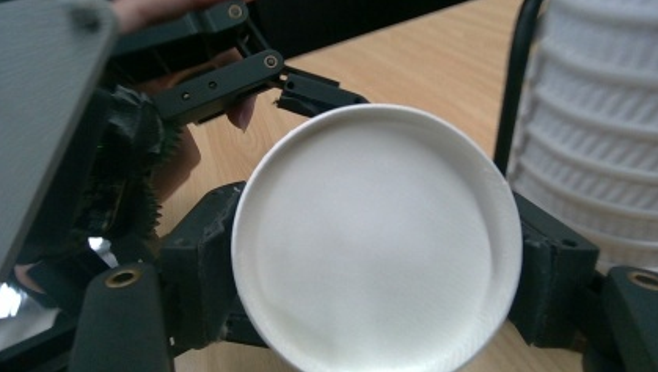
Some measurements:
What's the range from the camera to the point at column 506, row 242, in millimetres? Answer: Approx. 73 millimetres.
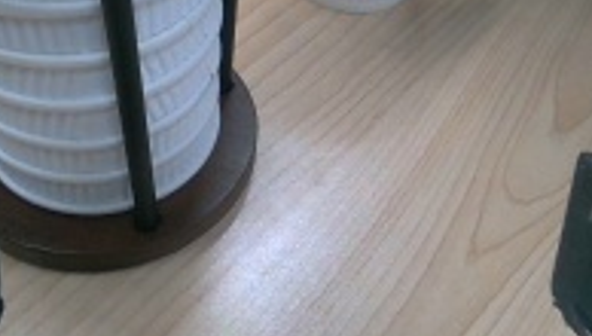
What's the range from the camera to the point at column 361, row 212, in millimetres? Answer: Approx. 229 millimetres.
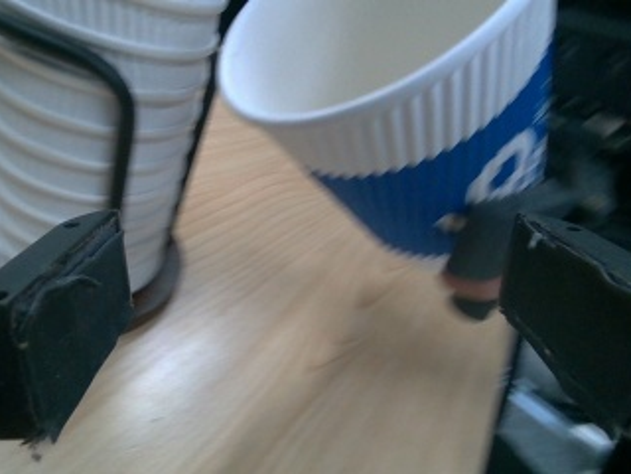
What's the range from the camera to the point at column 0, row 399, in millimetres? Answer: Approx. 62 millimetres.
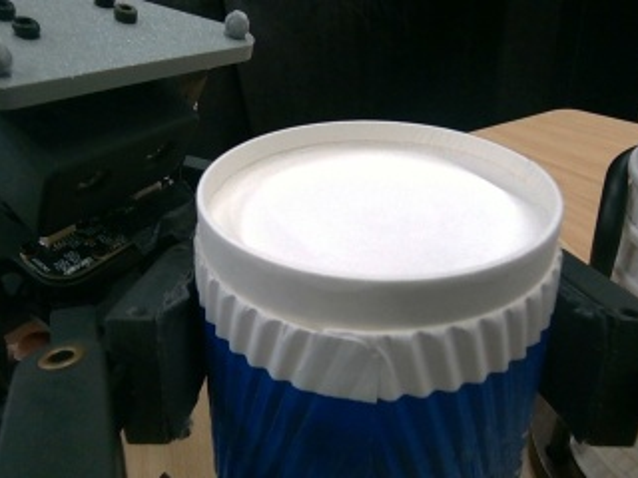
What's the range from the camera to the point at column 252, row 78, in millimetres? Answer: Approx. 1149 millimetres.
